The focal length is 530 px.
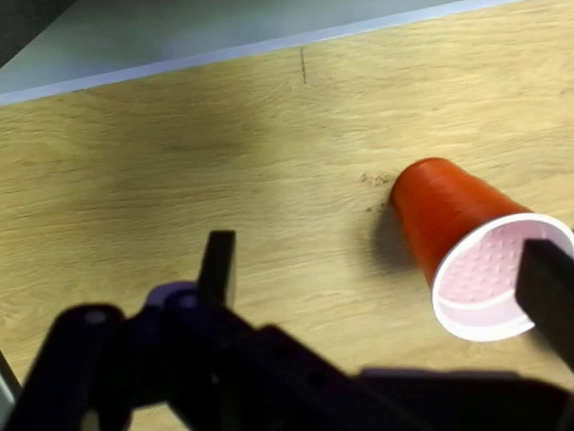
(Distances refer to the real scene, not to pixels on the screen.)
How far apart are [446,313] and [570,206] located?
7.76 inches

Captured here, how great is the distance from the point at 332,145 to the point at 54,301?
26.2 centimetres

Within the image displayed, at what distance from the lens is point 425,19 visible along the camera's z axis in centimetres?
37.3

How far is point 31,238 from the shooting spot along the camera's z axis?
0.401 m

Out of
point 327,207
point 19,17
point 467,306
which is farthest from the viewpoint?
point 19,17

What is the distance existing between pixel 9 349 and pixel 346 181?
1.052 feet

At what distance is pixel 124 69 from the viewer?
38.0 centimetres

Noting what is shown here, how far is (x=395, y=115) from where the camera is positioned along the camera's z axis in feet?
1.337

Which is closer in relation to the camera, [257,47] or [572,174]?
[257,47]

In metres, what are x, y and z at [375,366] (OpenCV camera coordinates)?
(0.091, 0.156, 0.553)

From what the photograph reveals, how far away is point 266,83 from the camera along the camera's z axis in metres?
0.374

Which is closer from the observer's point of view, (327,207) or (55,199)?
(55,199)

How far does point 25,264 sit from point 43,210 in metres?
0.052

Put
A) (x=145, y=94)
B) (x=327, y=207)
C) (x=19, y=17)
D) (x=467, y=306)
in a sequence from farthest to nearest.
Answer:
(x=19, y=17) → (x=327, y=207) → (x=467, y=306) → (x=145, y=94)

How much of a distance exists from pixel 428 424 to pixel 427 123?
14.14 inches

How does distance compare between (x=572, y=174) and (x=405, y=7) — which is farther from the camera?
(x=572, y=174)

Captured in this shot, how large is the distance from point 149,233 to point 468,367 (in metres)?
0.369

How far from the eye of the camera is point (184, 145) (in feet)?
1.271

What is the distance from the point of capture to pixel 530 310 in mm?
156

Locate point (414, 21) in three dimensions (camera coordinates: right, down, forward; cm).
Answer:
(8.9, -13.6, 37.2)

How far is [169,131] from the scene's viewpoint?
0.380 metres

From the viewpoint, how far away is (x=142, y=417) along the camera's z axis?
523 mm

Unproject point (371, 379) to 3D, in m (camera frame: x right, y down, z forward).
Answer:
(0.016, 0.031, 0.102)
